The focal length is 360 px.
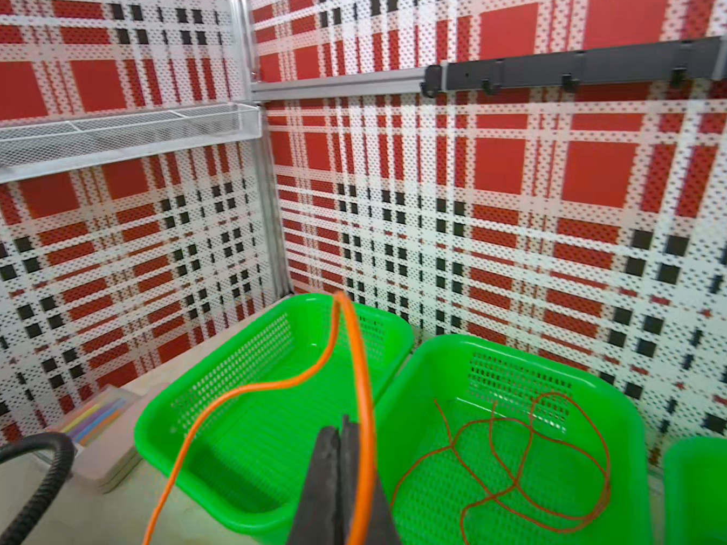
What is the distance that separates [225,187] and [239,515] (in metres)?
0.61

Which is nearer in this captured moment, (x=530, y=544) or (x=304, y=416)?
(x=530, y=544)

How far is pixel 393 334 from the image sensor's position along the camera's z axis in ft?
2.03

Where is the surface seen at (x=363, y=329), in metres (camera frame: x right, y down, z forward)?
(-0.002, 0.094, 0.665)

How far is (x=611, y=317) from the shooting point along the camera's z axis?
501 millimetres

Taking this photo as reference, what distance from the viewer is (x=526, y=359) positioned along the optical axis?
53.2 centimetres

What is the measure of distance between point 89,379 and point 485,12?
0.86 m

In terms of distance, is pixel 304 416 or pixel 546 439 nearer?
pixel 546 439

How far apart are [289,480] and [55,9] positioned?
0.72 metres

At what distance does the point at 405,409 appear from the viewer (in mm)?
499

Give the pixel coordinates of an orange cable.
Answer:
(364,383)

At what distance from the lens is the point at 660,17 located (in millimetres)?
350

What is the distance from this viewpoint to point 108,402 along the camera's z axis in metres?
0.60

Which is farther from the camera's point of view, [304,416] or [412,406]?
[304,416]

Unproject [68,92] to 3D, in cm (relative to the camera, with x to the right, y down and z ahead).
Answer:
(-47.0, -26.9, 53.1)

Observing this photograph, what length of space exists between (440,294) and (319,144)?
1.174 ft

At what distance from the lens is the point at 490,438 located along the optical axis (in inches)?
20.73

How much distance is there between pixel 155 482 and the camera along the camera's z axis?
0.49m
